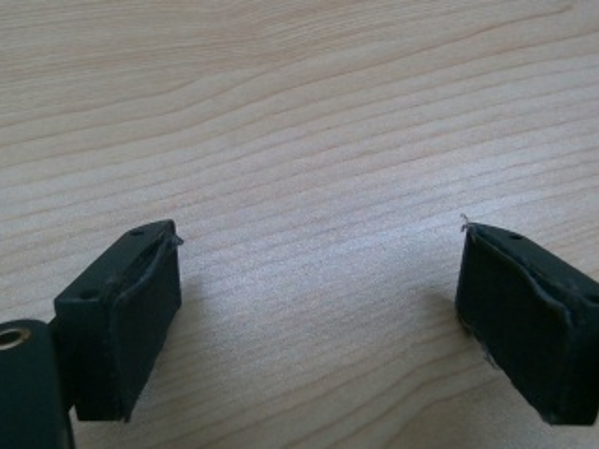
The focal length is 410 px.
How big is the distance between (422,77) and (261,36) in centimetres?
6.4

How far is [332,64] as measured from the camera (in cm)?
15.4

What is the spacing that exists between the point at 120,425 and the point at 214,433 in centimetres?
2.3

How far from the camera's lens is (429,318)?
113 millimetres

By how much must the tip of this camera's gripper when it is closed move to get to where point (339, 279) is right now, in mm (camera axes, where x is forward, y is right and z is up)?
(3, 7, -8)

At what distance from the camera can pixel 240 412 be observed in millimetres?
99

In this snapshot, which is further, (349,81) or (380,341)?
(349,81)

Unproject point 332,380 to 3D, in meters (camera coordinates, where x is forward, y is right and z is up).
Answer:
(0.104, 0.008, -0.040)

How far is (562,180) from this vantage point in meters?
0.137

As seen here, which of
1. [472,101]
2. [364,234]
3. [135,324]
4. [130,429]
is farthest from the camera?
[472,101]

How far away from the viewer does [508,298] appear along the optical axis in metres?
0.079

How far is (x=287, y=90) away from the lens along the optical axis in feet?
0.482

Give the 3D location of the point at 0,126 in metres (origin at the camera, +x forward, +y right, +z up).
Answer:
(0.132, -0.101, 0.033)

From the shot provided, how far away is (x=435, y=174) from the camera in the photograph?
5.29 inches

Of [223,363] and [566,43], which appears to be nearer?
[223,363]

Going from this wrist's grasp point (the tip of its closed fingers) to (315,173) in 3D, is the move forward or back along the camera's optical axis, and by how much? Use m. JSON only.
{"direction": "forward", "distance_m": 0.018}

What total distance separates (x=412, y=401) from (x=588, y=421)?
4.1 centimetres

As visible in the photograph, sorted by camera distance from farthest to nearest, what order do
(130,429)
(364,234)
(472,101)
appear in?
(472,101) → (364,234) → (130,429)

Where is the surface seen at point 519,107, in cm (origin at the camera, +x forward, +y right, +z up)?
(15.0, 7.9, 4.2)

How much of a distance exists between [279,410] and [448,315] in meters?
0.052

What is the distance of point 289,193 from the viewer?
5.01 inches

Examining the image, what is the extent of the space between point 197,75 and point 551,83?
0.435 feet

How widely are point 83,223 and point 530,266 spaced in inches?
4.52

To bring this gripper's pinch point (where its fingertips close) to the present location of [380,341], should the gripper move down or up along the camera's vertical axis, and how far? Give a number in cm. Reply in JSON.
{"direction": "down", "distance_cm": 2.4}

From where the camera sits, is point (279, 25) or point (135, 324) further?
point (279, 25)

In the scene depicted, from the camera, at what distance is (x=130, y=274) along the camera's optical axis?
0.072 metres

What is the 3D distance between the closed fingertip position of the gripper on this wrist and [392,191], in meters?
0.035
